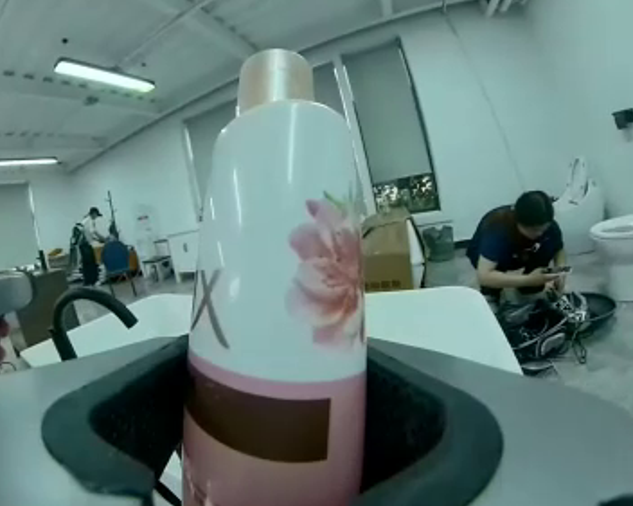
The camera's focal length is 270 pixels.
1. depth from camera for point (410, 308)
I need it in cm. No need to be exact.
Maybe 86 cm.
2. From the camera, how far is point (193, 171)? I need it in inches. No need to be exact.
Roughly 151 in.
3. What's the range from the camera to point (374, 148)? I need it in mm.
The camera is 3146 mm from point (374, 148).
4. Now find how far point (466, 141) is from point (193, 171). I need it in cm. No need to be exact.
That's roughly 380 cm.
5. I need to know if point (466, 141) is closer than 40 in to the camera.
no
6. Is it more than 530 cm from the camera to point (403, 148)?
no
